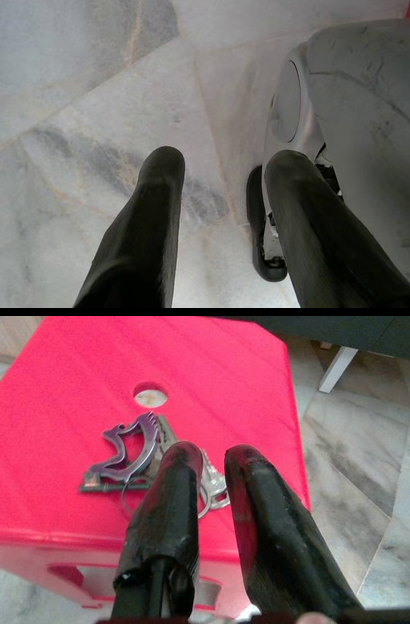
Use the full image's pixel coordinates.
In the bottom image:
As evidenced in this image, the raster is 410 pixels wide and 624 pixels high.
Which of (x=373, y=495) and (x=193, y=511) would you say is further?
(x=373, y=495)

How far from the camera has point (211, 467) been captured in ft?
0.635

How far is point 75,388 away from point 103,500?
0.386 ft

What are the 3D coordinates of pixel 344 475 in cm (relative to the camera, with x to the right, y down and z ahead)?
(40.5, 3.2, 73.8)

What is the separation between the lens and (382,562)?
2.018ft

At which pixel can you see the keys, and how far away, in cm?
(151, 460), 18.8 cm

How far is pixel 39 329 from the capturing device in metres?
0.274

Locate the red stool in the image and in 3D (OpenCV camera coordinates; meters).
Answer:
(77, 373), at (-0.119, -0.084, 0.242)

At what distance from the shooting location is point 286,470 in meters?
0.204

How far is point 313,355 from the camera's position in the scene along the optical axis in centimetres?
99.1

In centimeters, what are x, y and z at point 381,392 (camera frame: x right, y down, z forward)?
(63.1, -25.4, 91.5)

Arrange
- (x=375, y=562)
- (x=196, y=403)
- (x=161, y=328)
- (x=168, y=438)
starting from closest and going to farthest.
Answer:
(x=168, y=438), (x=196, y=403), (x=161, y=328), (x=375, y=562)

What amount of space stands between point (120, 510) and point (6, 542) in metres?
0.075

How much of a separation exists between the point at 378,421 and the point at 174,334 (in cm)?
82.8

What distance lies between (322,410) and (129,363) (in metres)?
0.768

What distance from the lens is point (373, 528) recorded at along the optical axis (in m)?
0.659

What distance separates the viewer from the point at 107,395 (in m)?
0.230

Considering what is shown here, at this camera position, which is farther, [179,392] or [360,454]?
[360,454]

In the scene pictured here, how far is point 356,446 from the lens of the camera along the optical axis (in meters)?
0.792
